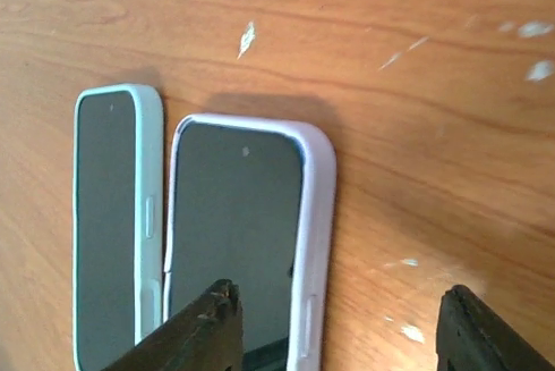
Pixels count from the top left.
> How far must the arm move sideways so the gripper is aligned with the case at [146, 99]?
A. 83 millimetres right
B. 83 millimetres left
B
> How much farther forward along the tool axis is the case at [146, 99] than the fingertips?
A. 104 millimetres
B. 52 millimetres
A
